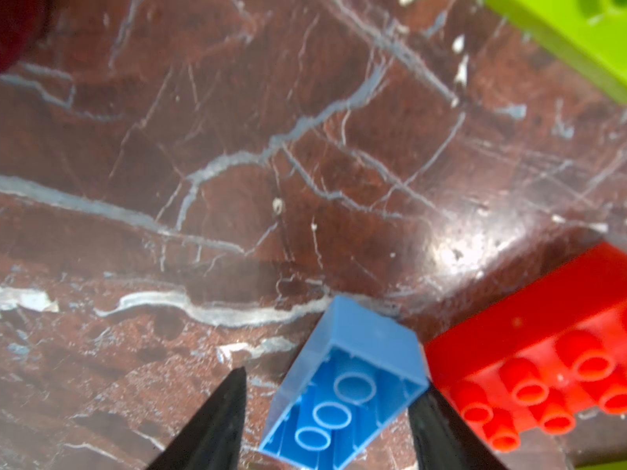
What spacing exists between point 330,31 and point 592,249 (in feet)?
0.30

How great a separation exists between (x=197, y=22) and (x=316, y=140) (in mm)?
39

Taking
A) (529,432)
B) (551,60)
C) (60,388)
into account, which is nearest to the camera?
(551,60)

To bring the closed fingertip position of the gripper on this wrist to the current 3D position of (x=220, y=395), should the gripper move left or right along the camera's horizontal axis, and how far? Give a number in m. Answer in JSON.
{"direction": "left", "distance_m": 0.031}

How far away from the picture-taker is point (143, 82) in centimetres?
7.4

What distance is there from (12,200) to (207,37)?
0.304 feet

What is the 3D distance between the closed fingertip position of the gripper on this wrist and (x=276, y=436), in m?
0.03

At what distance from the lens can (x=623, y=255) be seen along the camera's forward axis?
6.8cm

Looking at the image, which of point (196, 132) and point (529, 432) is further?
point (529, 432)

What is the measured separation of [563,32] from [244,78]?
0.07 meters

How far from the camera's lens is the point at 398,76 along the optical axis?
0.06m

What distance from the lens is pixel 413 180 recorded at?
7.4 centimetres

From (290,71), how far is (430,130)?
3.9 centimetres

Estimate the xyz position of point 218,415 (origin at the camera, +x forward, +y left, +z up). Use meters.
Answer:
(0.074, 0.026, -0.046)

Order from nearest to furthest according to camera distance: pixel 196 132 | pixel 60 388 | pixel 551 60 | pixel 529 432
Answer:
pixel 551 60, pixel 196 132, pixel 529 432, pixel 60 388

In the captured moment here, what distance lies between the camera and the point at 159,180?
0.09m

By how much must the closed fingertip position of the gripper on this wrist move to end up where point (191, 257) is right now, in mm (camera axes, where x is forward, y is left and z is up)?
(3, 48, 43)

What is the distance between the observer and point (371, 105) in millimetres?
68

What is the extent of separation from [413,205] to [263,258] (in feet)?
0.17

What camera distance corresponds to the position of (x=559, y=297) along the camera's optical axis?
0.07m

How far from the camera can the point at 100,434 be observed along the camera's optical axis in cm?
16.6

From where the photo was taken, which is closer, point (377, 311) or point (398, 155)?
point (398, 155)

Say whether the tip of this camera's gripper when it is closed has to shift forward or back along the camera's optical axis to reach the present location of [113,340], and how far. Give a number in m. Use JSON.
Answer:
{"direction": "forward", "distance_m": 0.030}

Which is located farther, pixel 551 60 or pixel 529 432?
pixel 529 432

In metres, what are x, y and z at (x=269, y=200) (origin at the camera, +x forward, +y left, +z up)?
(0.084, 0.014, 0.010)

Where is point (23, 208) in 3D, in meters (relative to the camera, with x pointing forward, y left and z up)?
(0.099, 0.103, 0.009)

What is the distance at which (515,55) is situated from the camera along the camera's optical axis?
0.06 metres
